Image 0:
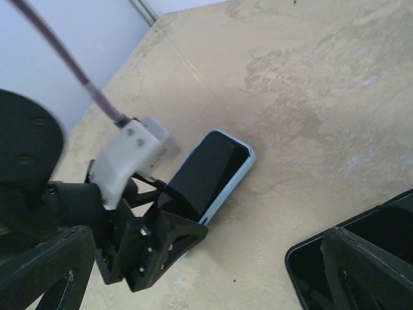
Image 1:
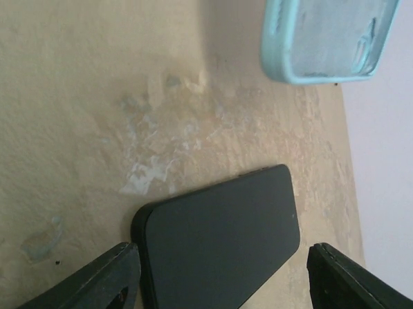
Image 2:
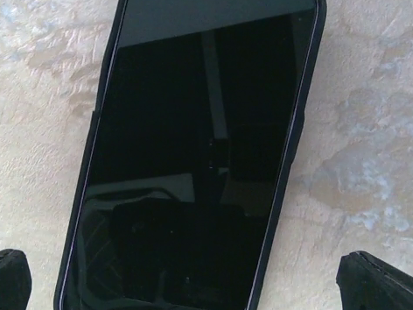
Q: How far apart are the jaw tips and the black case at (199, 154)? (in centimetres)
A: 4.3 cm.
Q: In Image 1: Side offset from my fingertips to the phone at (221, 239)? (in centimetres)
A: Left by 0.1 cm.
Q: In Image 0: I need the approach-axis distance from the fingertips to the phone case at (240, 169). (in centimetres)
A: 16.7 cm.
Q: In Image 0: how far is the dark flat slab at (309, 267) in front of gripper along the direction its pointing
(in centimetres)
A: 7.0 cm.
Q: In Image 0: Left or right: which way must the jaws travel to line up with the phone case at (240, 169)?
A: Right.
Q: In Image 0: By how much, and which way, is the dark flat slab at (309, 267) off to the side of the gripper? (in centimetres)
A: Right by 8.1 cm.
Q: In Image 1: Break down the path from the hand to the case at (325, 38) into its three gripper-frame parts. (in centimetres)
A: Right by 4.8 cm, up by 7.0 cm and forward by 7.1 cm.
